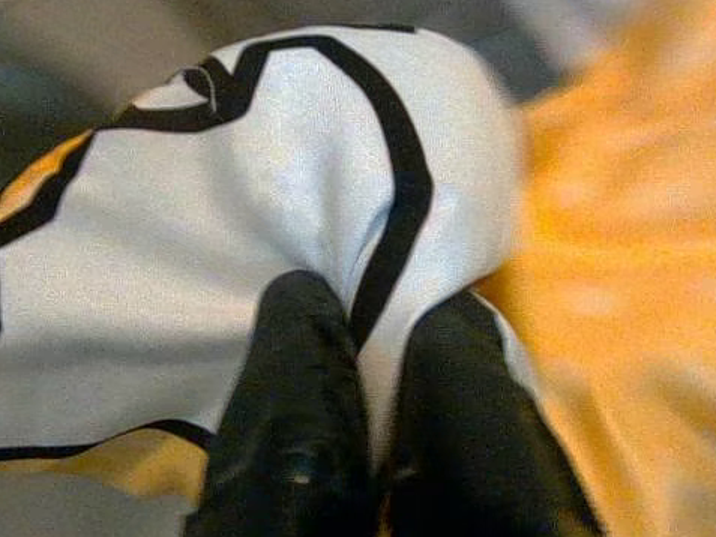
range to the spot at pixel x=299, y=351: 71 millimeters
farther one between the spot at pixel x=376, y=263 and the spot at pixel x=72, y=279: the spot at pixel x=72, y=279
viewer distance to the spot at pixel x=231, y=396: 67 millimeters
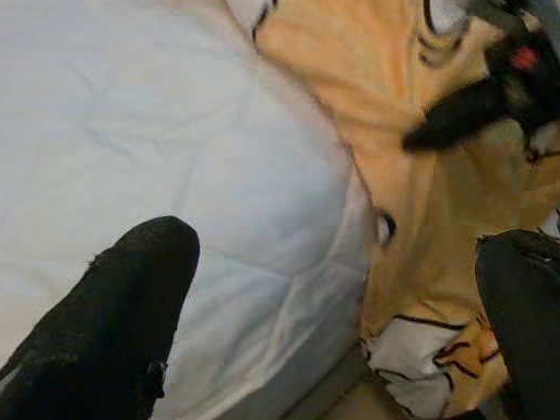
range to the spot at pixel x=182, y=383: 301 millimeters
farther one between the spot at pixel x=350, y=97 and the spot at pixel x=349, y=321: the spot at pixel x=349, y=321
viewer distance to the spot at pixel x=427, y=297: 465 millimeters
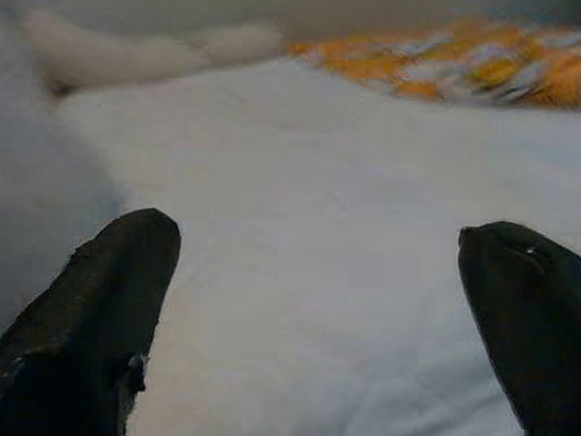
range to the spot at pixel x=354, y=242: 524 millimeters
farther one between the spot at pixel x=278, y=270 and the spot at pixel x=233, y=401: the spot at pixel x=278, y=270
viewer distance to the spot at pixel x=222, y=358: 391 millimeters
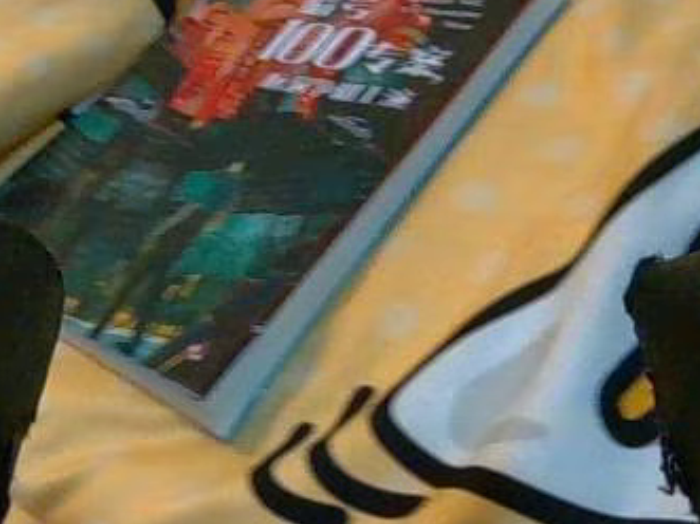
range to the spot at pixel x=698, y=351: 93 millimeters
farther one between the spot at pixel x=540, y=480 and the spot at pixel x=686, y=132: the spot at pixel x=686, y=132
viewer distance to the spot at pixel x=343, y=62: 296 millimeters
